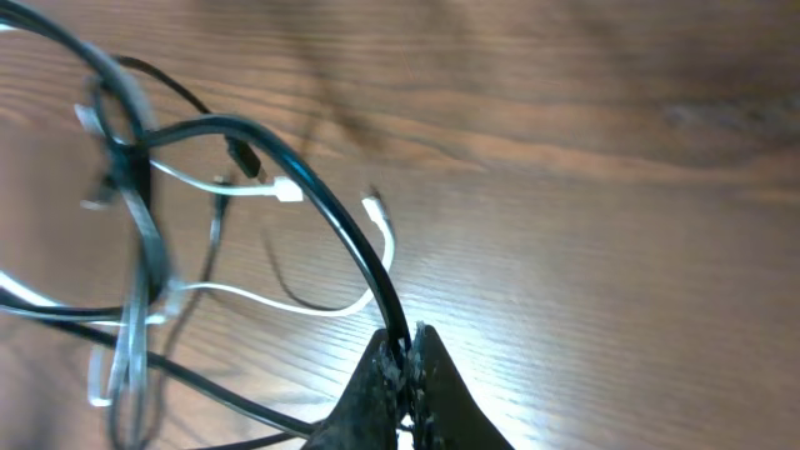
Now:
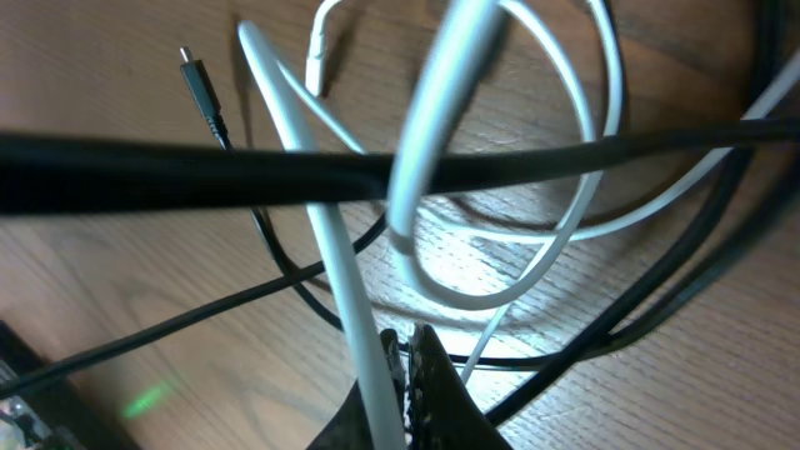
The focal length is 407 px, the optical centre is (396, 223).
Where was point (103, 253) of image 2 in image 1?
[51, 324]
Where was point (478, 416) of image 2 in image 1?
on the gripper
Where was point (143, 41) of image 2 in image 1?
[96, 178]
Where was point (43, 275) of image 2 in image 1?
out of view
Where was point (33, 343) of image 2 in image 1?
out of view
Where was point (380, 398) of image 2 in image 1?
on the gripper
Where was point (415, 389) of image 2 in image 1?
on the gripper
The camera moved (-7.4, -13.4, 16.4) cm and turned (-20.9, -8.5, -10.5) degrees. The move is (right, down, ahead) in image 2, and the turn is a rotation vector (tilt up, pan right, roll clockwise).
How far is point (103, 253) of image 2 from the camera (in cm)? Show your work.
Same point in image 1: (51, 324)
Lens distortion: small
Without the rotation = (51, 324) rotated by (20.9, 8.5, 10.5) degrees = (144, 118)
Parallax in y = 118 − 253 = -135 px
Pixels from centre = 118 − 223 = -105 px
Depth = (focal length × move down − pixels from centre × move ahead) / parallax = (407 × (-13.4) − (-105) × 16.4) / (-135) = (-5453.8 − (-1722)) / (-135) = -3731.8 / (-135) = 27.6 cm
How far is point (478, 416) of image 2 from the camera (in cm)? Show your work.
Same point in image 1: it moves with the camera, so can't triangulate
Depth by eye ≈ 6.0 cm
